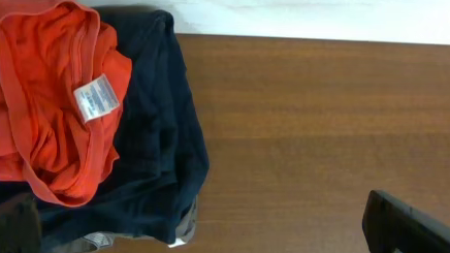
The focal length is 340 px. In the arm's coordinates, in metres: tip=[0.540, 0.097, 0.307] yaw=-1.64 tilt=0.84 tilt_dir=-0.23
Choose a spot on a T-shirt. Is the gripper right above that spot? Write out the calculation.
T-shirt: pixel (8, 101)
Where the gripper would land: (156, 218)
Offset right in the picture ≈ -0.135 m
Offset up in the picture ≈ 0.092 m
Picture right, in the arm's axes = (cos(yaw), sin(yaw)) = (cos(-1.64), sin(-1.64)) = (-0.069, -0.998)
Picture up, in the arm's axes = (-sin(yaw), cos(yaw)) = (0.998, -0.069)
Move = offset right * picture right + offset up * picture up = -0.135 * (-0.069, -0.998) + 0.092 * (0.998, -0.069) = (0.101, 0.128) m
New position = tip + move = (0.540, 0.097) + (0.101, 0.128) = (0.641, 0.225) m
Length of the move = sqrt(0.101^2 + 0.128^2) = 0.163 m
Lined up (within 0.02 m)? 0.163 >= 0.02, so no
